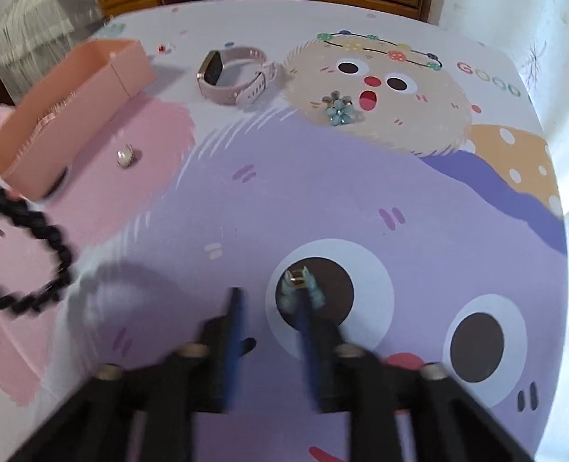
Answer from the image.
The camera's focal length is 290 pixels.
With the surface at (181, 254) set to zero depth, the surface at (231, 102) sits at 44 millimetres.
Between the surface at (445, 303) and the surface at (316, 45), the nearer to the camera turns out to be the surface at (445, 303).
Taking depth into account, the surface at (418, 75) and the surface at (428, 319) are 208 millimetres apart.
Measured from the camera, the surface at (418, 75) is 212 millimetres away.
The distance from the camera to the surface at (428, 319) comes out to 134 millimetres.
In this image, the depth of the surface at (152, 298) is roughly 148 millimetres.
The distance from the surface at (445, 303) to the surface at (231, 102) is 201 millimetres.
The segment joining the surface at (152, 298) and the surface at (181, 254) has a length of 31 millimetres.
